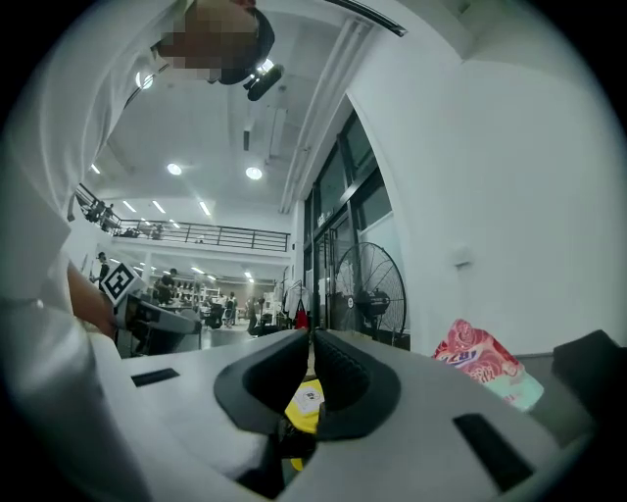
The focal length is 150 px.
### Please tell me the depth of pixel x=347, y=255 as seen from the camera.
232.5 centimeters.

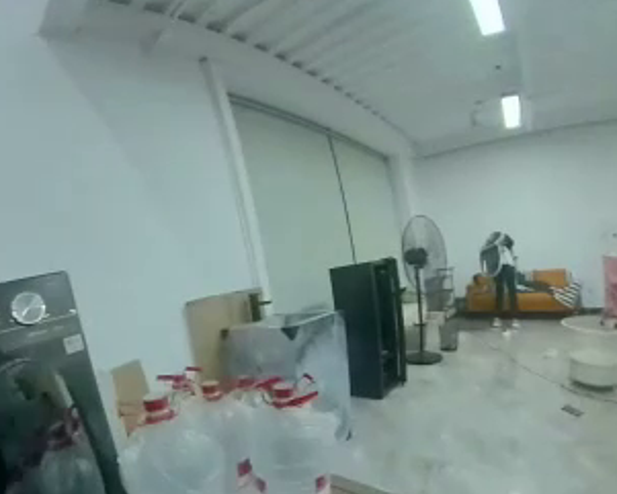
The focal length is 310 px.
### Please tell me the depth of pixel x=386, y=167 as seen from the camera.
531.9 centimeters.

